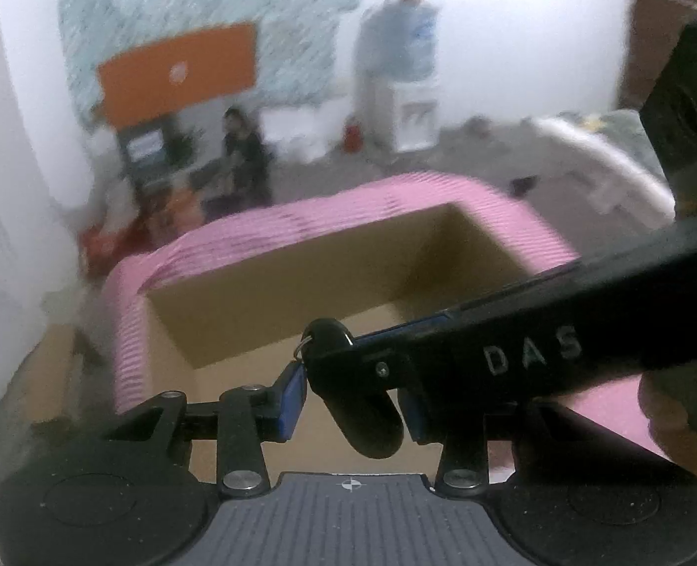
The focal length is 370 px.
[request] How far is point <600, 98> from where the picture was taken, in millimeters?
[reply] 2110mm
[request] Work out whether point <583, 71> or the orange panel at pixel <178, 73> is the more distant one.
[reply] point <583, 71>
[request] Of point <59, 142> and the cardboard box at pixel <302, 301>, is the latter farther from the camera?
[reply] no
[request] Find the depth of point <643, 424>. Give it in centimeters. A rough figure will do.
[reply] 26cm
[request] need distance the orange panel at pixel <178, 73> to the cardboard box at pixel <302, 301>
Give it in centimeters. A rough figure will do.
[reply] 81cm
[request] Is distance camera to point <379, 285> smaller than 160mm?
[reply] no
